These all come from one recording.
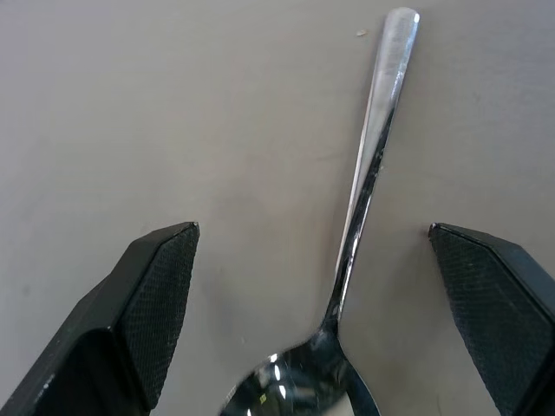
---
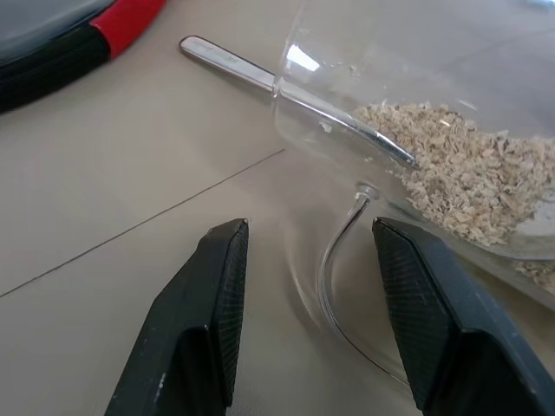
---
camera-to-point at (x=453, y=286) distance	6.5 centimeters.
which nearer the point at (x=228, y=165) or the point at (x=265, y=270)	The point at (x=265, y=270).
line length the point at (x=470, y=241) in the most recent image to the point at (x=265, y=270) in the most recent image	6.9 centimeters.
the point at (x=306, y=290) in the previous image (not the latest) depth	10.3 centimeters.
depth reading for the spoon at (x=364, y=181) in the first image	10.7 centimeters.
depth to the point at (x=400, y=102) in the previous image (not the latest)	11.1 centimeters.
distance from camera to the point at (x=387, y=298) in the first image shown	9.8 centimeters.
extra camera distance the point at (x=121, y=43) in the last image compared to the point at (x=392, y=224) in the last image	4.5 centimeters.
